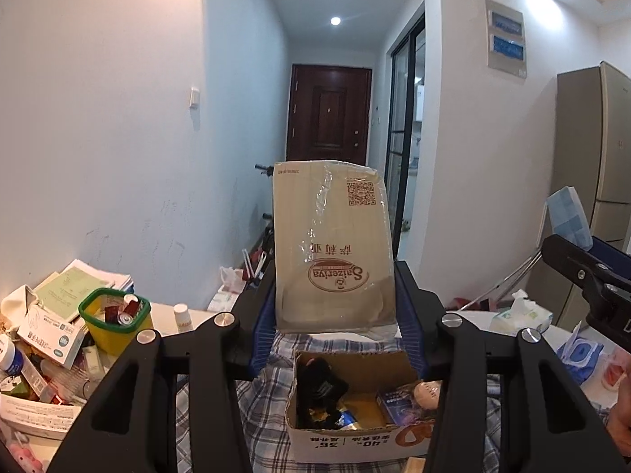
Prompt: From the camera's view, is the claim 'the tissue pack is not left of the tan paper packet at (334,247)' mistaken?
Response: no

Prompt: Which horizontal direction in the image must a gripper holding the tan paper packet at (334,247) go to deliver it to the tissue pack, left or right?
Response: right

